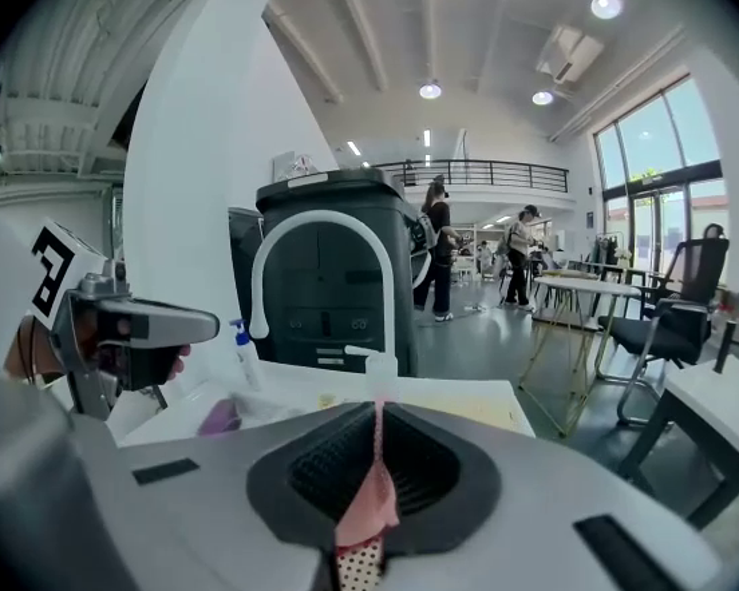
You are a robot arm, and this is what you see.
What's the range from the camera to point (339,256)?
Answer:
62 cm.
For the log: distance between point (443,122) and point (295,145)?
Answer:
433 cm.
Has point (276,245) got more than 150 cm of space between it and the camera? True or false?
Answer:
False.
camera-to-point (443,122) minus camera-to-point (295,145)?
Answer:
200 cm.
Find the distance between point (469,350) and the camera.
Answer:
169 cm.
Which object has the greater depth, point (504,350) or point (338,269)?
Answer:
Point (504,350).
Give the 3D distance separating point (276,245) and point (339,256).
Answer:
24 cm.
